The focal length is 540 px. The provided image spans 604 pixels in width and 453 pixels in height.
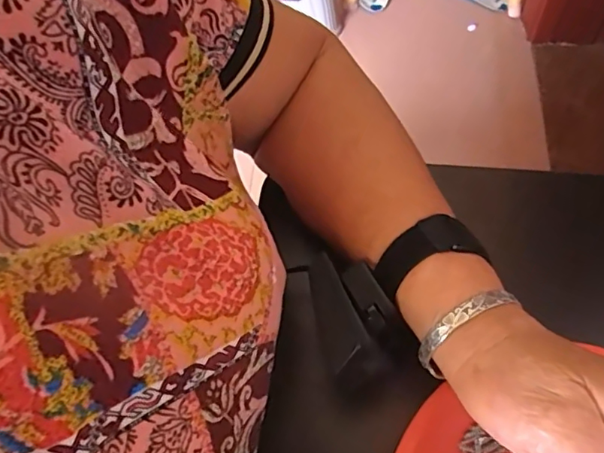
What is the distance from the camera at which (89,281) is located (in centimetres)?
19.6

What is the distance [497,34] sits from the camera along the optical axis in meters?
1.449

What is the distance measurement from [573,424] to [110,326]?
170mm

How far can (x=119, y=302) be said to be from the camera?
0.204m

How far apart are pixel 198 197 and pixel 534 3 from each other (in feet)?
5.231

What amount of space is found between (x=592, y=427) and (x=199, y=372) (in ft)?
0.503

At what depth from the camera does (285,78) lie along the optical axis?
1.038 ft

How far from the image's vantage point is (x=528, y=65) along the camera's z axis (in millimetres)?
1396

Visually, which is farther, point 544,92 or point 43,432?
point 544,92

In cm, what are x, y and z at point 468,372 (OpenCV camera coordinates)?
(7.1, 6.2, 22.0)

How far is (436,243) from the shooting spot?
0.847ft

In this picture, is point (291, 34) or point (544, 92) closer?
point (291, 34)

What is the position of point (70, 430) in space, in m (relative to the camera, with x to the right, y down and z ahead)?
(-0.074, 0.067, 0.190)

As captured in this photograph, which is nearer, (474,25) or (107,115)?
(107,115)

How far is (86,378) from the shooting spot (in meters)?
0.199

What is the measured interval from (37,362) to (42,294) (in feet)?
0.071

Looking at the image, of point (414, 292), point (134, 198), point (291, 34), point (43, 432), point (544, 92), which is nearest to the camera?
point (43, 432)

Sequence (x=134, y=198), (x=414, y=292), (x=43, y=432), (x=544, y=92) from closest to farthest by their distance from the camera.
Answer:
(x=43, y=432), (x=134, y=198), (x=414, y=292), (x=544, y=92)

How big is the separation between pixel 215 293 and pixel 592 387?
6.09 inches

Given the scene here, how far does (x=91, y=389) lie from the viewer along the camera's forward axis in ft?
0.655

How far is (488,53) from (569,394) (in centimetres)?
145.9

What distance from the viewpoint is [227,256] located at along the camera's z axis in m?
0.238

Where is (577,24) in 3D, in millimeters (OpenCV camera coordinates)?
(796, -583, 1458)
